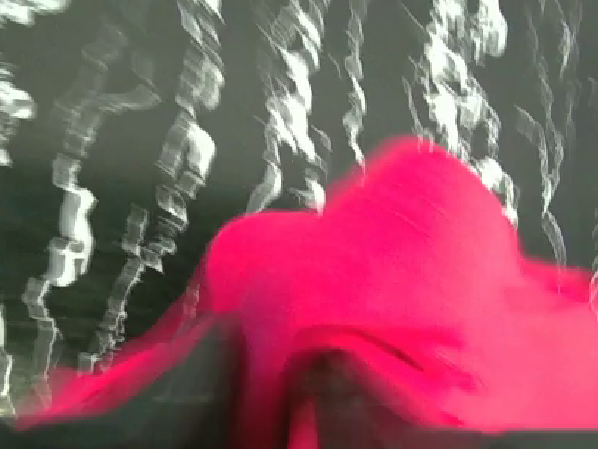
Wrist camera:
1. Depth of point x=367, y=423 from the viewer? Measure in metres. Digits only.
0.079
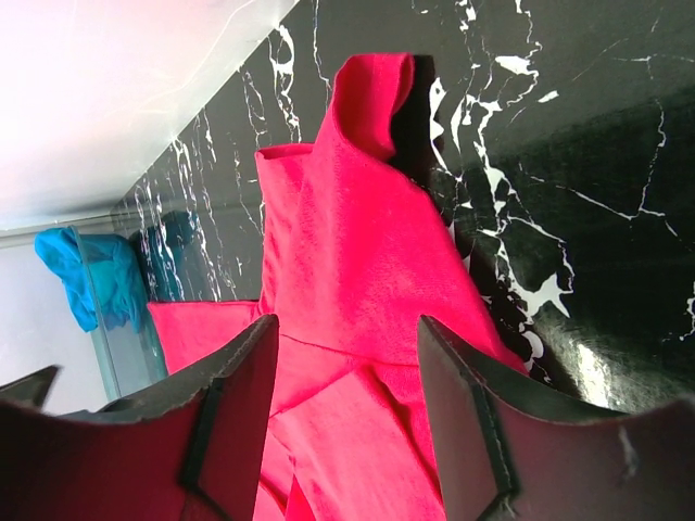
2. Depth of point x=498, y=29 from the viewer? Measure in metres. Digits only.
0.136
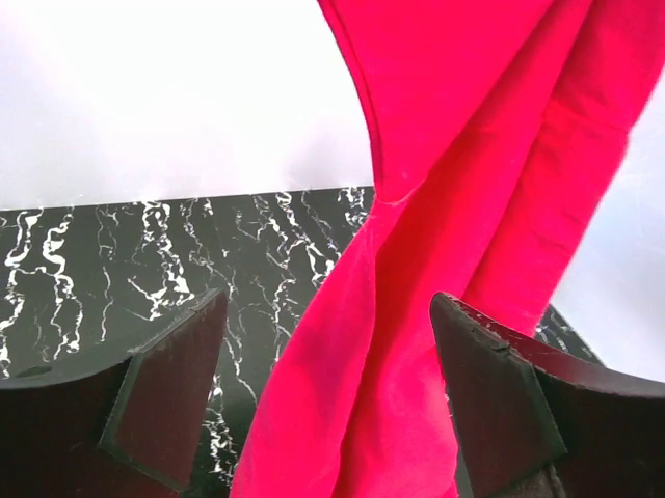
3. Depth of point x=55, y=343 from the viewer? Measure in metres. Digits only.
0.450
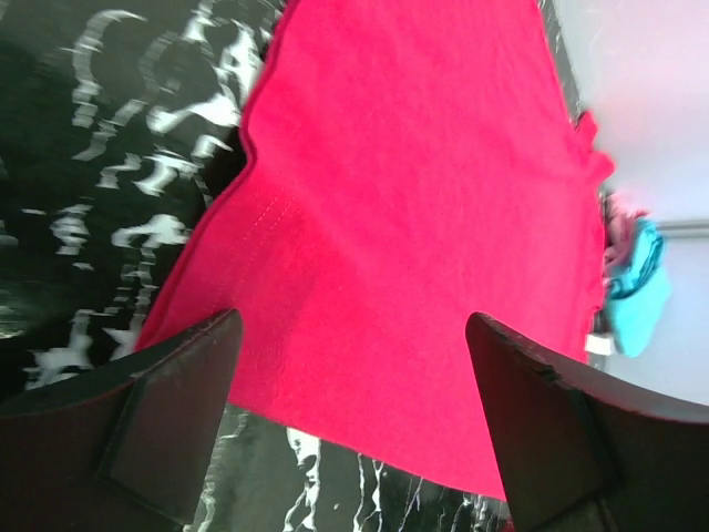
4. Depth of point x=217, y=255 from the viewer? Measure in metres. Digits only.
0.148
